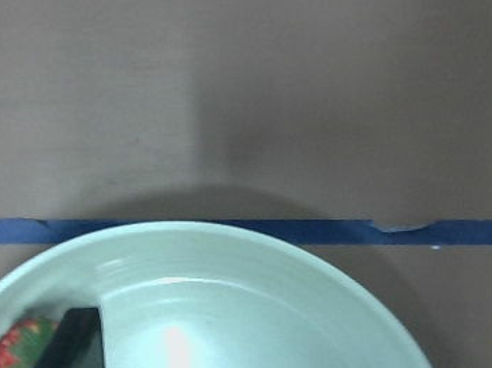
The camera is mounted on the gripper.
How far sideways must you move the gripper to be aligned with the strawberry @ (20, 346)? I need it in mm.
left: 93

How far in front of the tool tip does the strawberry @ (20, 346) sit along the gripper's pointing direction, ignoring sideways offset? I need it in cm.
6.0

